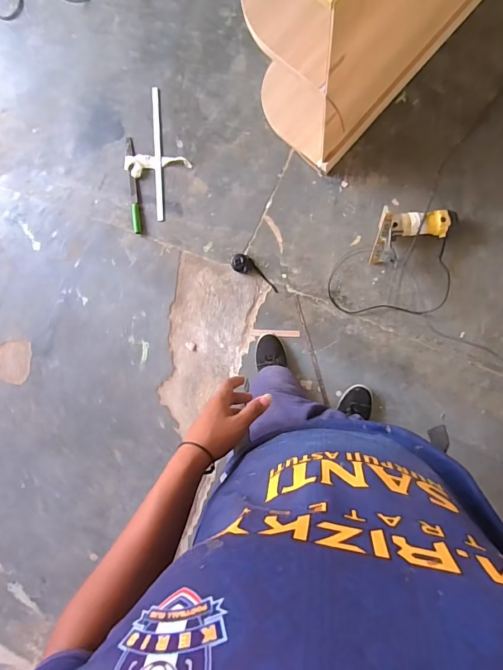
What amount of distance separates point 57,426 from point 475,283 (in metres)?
1.534

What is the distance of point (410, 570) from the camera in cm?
22.9

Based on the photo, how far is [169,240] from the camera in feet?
4.787

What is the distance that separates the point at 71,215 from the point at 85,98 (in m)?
0.466

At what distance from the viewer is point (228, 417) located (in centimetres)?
48.9

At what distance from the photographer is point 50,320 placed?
153.5 centimetres

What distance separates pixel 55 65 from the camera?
160.2cm

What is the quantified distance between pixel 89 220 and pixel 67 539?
1165 millimetres

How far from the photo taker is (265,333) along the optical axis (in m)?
1.339

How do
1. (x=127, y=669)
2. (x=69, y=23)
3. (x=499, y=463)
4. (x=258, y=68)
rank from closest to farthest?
1. (x=127, y=669)
2. (x=499, y=463)
3. (x=258, y=68)
4. (x=69, y=23)

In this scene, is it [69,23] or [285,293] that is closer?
[285,293]

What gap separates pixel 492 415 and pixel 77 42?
2078mm

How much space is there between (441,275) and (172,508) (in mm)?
1148

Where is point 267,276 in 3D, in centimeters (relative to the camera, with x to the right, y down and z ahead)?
(5.7, -20.4, 137.7)

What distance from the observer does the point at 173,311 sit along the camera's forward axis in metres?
1.444

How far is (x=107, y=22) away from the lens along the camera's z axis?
1.549 metres

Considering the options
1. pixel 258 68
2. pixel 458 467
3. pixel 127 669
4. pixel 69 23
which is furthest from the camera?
pixel 69 23

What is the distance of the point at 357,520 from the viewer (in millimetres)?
279

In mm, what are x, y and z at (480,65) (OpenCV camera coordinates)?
(746, -879, 1287)

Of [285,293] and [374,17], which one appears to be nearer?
[374,17]

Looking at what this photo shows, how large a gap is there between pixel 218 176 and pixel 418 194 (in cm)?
68.9

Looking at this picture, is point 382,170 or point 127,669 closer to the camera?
point 127,669

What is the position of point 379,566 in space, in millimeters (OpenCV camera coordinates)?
(75, 135, 230)
